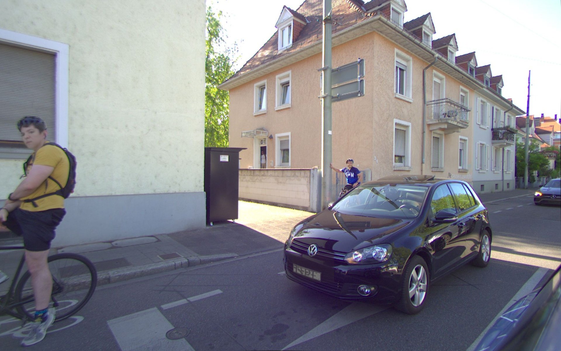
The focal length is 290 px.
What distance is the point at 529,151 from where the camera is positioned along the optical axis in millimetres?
30996

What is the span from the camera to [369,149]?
12.2 m

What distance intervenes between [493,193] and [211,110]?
2521 cm

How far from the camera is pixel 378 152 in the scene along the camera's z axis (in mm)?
12360

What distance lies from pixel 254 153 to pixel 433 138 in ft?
34.0

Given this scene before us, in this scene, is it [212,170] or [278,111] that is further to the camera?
[278,111]

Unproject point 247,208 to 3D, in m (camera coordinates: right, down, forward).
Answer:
(-1.04, 1.26, 10.42)

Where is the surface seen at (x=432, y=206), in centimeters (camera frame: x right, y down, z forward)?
(206, 43, 383)

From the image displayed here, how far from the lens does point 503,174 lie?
25.3 metres

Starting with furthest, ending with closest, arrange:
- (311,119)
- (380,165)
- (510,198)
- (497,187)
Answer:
(497,187)
(510,198)
(311,119)
(380,165)

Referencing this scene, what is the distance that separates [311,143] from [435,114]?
772 cm

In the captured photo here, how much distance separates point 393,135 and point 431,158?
4.27 metres

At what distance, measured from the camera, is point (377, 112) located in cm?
1228

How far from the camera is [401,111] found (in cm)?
1356

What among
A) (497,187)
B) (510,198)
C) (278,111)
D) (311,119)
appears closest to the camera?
(311,119)

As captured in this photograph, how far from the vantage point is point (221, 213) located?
7487 mm

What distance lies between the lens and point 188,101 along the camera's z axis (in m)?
6.96

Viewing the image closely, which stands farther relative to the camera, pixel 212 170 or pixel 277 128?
pixel 277 128

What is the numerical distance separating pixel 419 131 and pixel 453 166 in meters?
4.85

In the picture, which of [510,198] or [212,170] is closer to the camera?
[212,170]

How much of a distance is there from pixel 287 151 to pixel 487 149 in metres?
16.5

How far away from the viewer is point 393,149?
517 inches

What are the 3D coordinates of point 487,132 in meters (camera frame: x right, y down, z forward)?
(16.07, -2.93, 22.13)
